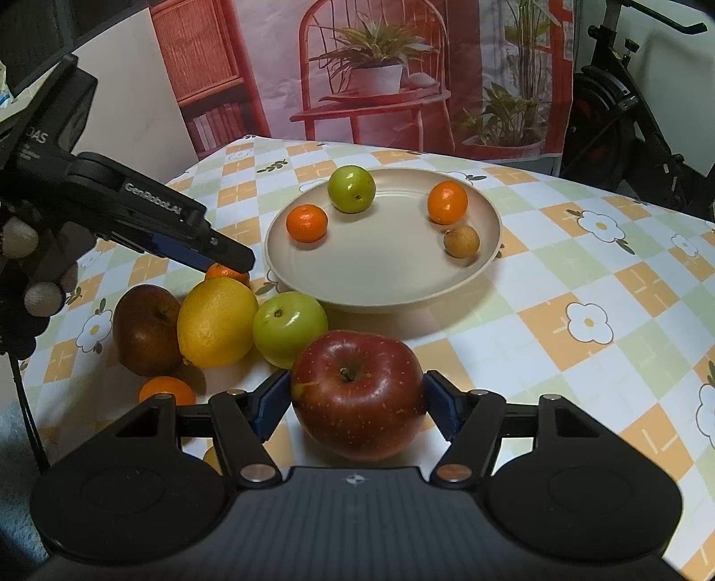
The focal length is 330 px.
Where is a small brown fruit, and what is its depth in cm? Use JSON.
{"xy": [461, 242], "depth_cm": 24.2}
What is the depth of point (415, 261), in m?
0.264
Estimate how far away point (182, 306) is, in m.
0.198
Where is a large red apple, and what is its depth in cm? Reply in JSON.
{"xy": [358, 396], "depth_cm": 11.5}
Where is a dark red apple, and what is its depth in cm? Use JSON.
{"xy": [145, 329], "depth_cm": 19.1}
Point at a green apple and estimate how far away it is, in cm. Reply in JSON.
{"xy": [351, 189], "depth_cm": 29.9}
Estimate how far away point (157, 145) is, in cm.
97.1
